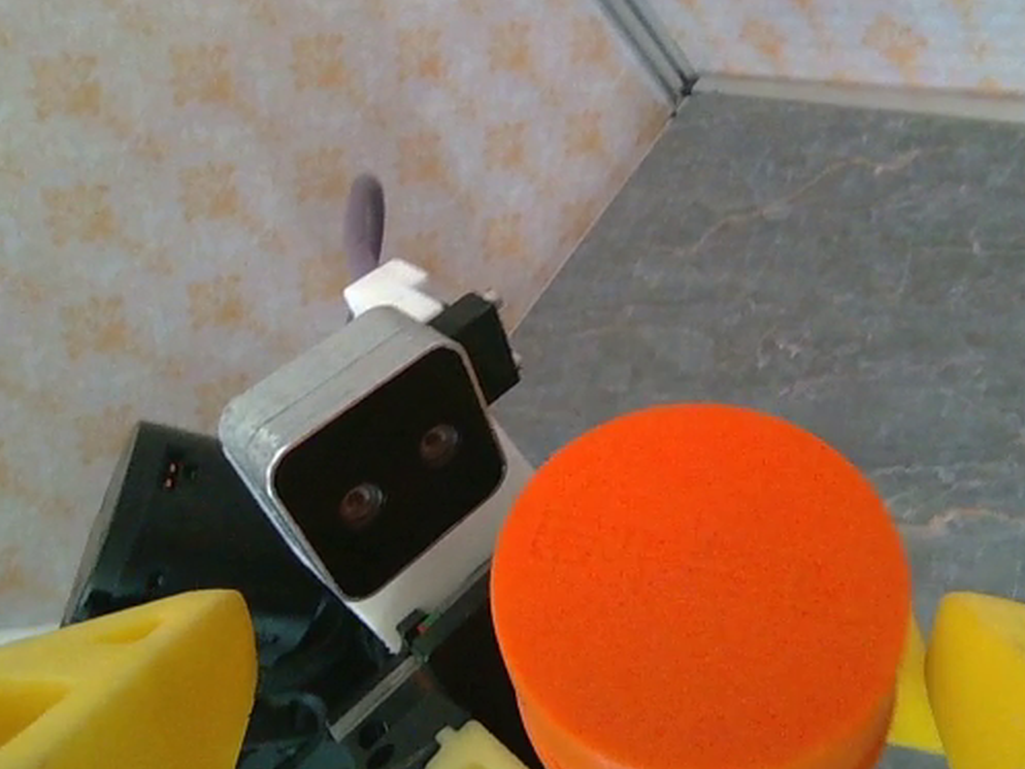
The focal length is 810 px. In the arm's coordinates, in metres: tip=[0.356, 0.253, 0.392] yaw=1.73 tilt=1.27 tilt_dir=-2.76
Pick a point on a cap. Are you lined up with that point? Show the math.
Cap: at (700, 586)
Where the gripper would land, going straight down: (593, 630)
Gap right in the picture ≈ 0.013 m
Gap up in the picture ≈ 0.002 m
Picture right, in the arm's axes = (cos(yaw), sin(yaw)) = (cos(1.73), sin(1.73)) = (-0.159, 0.987)
Picture up, in the arm's axes = (-sin(yaw), cos(yaw)) = (-0.987, -0.159)
Move = gap right × picture right + gap up × picture up = 0.013 × (-0.159, 0.987) + 0.002 × (-0.987, -0.159) = (-0.004, 0.013) m
Target = tip + move = (0.356, 0.253) + (-0.004, 0.013) = (0.352, 0.266) m
Distance to move = √((-0.004)² + 0.013²) = 0.014 m
Lined up (within 0.02 m)? 0.014 < 0.02, so yes
